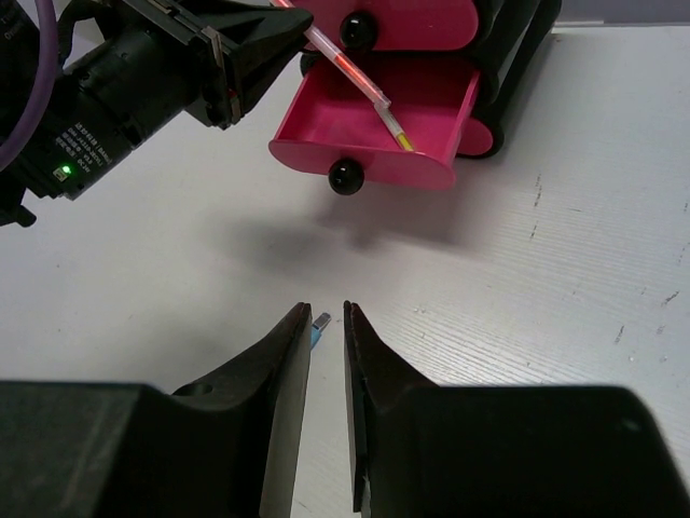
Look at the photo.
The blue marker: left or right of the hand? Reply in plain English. Left, that's it.
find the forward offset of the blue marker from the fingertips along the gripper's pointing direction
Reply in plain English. The blue marker: 123 mm.
